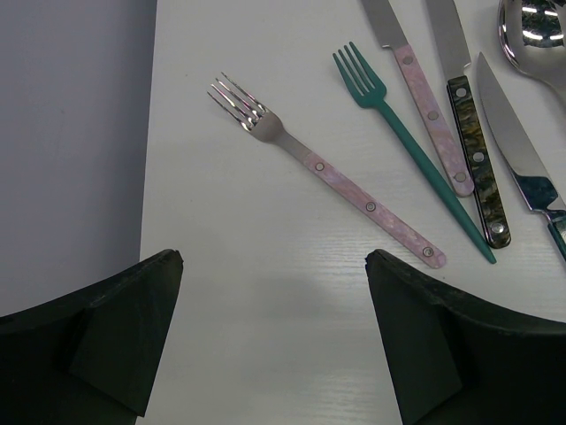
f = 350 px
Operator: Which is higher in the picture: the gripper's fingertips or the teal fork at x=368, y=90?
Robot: In the picture, the teal fork at x=368, y=90 appears higher than the gripper's fingertips.
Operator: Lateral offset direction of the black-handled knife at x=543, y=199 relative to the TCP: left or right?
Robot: That's right.
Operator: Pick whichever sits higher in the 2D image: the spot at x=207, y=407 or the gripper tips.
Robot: In the 2D image, the gripper tips appear higher than the spot at x=207, y=407.
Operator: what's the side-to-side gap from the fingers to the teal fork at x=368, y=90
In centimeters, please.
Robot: It's 6.6 cm right.
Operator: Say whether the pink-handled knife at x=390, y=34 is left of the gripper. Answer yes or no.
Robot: No
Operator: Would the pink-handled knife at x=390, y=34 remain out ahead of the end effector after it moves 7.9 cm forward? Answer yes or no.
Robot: Yes
